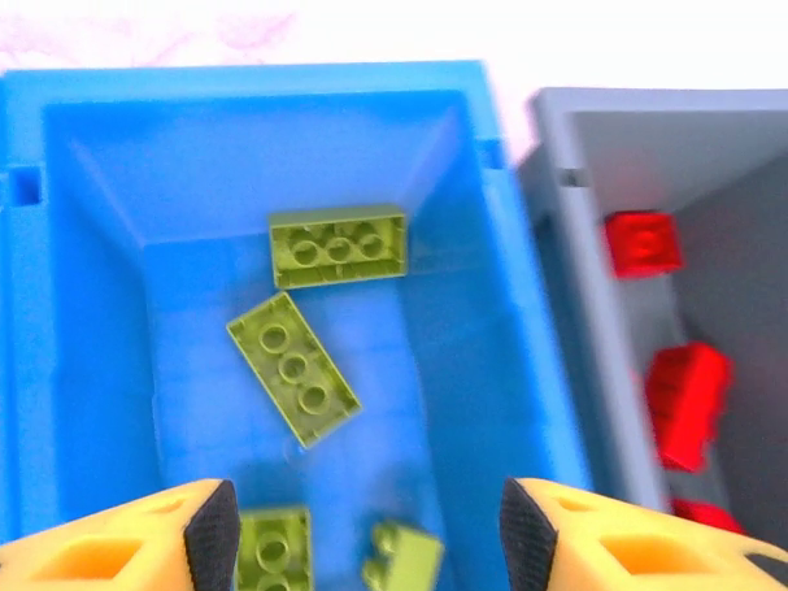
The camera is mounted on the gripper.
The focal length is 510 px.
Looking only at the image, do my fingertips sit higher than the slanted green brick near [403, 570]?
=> yes
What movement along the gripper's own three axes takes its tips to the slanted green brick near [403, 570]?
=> 1.5 cm to the right, 11.4 cm down, 7.3 cm forward
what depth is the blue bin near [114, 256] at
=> about 20.0 cm
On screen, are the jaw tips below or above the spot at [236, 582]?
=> above
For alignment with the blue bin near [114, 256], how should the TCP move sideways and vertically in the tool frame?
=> 9.9 cm to the left, 0.5 cm up
